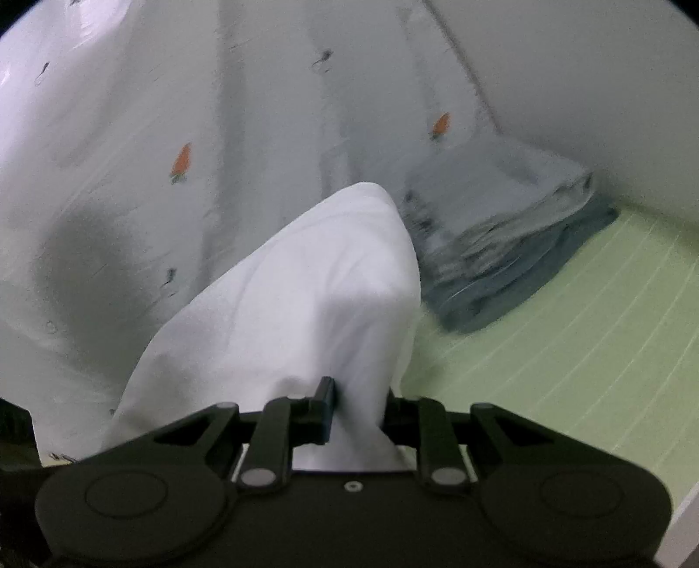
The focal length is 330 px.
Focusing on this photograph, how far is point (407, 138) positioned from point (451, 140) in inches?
3.68

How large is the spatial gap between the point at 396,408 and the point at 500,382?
0.266 m

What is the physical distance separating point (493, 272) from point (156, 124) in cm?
55.9

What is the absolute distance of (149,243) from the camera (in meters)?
0.485

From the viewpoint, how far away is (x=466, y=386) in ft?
1.124

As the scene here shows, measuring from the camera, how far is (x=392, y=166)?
562mm

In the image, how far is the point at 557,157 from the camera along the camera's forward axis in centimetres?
33.3

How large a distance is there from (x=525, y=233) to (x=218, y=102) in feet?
1.623

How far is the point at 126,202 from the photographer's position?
44.0cm

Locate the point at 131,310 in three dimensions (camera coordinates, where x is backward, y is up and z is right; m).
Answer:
(-0.518, -0.008, -0.425)

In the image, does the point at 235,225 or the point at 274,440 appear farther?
the point at 235,225

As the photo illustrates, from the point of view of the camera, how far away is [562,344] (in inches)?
11.95

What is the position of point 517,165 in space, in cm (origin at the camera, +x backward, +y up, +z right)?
(-38.9, 19.9, 22.9)

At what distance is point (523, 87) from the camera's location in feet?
1.309

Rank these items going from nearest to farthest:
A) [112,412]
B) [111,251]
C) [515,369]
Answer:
[515,369] → [111,251] → [112,412]

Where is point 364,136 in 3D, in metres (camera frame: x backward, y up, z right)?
(-0.519, 0.298, 0.017)

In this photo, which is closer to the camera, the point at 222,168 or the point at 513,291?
the point at 513,291

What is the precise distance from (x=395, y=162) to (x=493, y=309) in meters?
0.343

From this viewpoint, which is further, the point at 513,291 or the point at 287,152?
the point at 287,152

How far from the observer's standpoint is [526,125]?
0.463m

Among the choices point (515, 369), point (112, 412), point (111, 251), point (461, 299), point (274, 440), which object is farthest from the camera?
point (112, 412)

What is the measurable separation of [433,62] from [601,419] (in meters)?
0.604

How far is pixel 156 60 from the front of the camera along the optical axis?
1.124 feet
